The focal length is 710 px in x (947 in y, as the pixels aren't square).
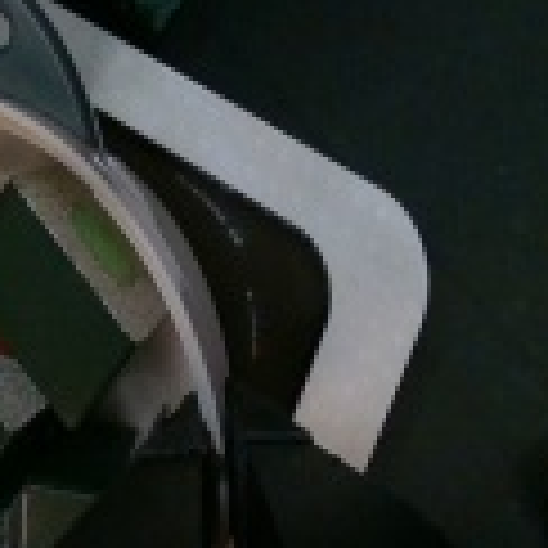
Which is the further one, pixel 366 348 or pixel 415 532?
pixel 366 348

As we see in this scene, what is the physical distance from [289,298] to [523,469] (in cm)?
7.8

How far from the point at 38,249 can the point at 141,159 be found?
0.062m

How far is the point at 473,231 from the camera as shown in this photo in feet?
0.678

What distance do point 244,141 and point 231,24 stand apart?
4.8 centimetres

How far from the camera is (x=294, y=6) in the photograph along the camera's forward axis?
21.2 cm

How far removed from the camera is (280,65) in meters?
0.213

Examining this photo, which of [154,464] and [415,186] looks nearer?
[154,464]

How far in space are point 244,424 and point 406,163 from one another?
0.357 feet

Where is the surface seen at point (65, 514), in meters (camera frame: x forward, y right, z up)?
(0.134, -0.041, -0.036)

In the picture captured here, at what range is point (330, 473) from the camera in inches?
3.98

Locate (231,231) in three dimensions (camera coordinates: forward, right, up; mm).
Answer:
(192, -12, 8)

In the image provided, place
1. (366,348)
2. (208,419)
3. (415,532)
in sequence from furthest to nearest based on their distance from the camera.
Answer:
1. (366,348)
2. (208,419)
3. (415,532)

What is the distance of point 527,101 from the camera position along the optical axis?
0.668 ft

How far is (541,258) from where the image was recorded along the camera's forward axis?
204 mm

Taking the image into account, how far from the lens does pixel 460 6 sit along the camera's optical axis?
8.09 inches

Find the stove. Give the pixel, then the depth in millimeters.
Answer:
[348,217], 177 millimeters

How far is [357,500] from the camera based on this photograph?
0.312 feet
